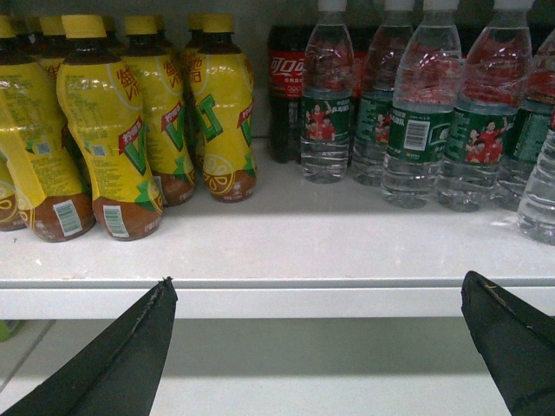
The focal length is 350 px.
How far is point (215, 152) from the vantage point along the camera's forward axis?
0.389m

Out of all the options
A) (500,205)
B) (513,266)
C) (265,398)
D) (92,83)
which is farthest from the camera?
(265,398)

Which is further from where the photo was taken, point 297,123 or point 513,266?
point 297,123

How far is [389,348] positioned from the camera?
53.6 centimetres

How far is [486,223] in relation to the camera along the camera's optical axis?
38.4cm

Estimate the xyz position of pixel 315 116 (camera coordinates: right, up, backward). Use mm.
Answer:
(38, 123, -427)

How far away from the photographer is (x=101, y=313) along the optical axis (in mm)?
307

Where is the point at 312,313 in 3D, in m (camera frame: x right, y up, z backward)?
(0.025, -0.087, -0.308)

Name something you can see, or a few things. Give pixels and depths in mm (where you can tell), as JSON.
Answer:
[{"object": "yellow teas", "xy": [114, 130], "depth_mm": 295}, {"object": "water bottles", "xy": [421, 121]}]

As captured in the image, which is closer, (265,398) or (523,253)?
(523,253)

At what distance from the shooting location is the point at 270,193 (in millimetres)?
449

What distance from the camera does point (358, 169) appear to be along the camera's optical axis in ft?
1.524

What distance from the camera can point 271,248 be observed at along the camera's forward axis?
0.347m

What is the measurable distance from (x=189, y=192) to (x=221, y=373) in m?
0.273

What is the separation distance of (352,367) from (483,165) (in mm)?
333

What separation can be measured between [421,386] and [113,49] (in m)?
0.550

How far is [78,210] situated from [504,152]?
46.0 centimetres

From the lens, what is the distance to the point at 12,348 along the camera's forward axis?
1.721 feet
